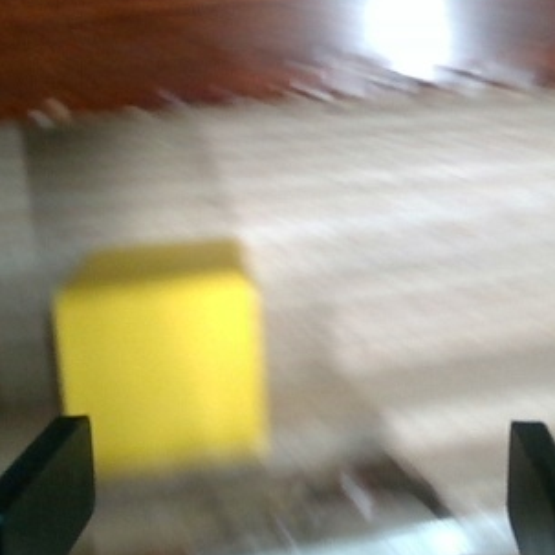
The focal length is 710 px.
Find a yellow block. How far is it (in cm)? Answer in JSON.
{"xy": [163, 350], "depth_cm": 20.3}
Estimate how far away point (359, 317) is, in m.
0.243
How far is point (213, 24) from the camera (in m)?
0.137
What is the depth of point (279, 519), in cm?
20.8
